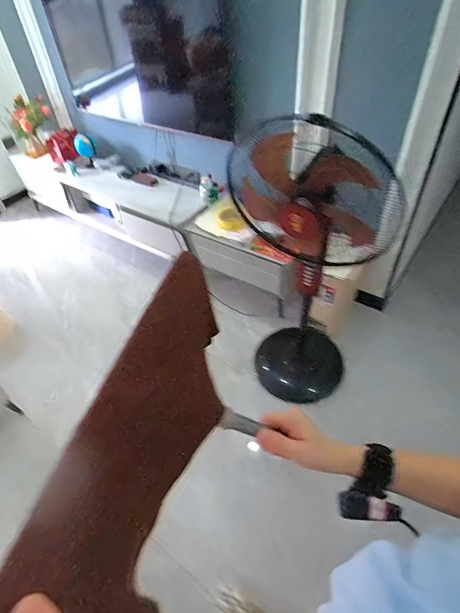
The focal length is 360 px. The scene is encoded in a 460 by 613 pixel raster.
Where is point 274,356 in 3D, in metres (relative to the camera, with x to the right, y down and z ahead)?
(0.212, 0.241, 1.730)

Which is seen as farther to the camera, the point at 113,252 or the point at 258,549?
the point at 113,252

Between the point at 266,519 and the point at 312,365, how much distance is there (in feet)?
2.392

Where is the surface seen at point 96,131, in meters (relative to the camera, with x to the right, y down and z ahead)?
(-0.844, -1.106, 2.256)

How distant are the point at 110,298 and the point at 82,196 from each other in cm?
75.3

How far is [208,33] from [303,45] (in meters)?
0.790

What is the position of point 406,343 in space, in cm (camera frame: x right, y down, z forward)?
(65.1, 13.8, 132.7)

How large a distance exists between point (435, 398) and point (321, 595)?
772mm

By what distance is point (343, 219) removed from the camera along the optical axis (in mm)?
970

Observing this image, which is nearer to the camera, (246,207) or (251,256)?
(246,207)

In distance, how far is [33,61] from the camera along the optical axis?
2224 mm

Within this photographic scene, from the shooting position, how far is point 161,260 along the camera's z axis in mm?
2180

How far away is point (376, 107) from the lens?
0.597 m

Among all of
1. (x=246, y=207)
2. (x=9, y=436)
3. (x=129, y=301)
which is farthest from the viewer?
(x=129, y=301)

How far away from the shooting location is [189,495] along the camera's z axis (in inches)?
47.37

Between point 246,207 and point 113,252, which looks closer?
point 246,207

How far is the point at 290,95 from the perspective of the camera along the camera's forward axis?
161.2 cm

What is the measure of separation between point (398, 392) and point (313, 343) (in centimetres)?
41.2

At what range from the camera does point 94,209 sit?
92.04 inches

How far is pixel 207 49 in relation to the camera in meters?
1.956

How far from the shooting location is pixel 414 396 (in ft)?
4.631

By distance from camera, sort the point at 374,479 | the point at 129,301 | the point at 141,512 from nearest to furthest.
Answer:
the point at 141,512 → the point at 374,479 → the point at 129,301

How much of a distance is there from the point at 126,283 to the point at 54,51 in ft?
4.567
